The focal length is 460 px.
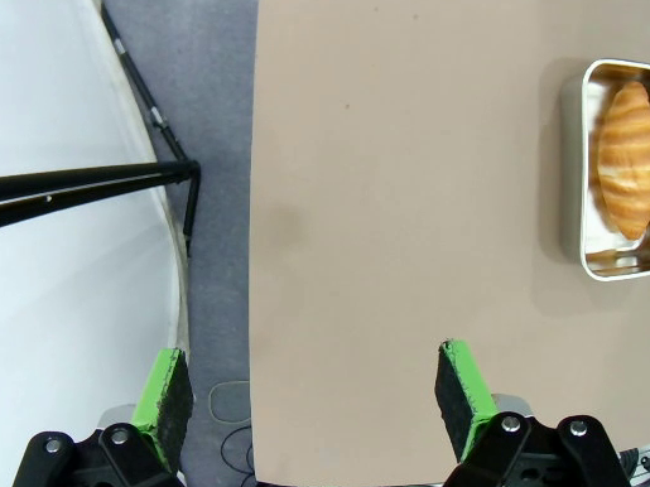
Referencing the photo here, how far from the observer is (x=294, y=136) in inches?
14.28

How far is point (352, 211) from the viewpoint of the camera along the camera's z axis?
1.238 ft

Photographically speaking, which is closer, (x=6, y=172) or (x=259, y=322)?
(x=259, y=322)

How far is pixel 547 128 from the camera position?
0.363 m

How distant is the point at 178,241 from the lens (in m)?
1.220

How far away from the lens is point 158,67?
1.130 meters

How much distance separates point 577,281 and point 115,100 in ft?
3.823

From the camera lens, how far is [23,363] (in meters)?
0.592

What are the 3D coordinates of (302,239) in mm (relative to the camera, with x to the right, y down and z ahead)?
(-19, -4, 382)

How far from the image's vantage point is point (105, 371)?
2.665 feet

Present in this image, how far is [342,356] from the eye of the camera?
0.407 meters

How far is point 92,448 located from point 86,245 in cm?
85.8

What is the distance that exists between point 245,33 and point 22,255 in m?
0.799

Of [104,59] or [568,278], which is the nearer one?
[568,278]

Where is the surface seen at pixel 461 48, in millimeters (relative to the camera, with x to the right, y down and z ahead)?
(113, -163, 348)

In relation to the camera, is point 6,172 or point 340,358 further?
point 6,172

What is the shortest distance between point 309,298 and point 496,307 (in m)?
0.171
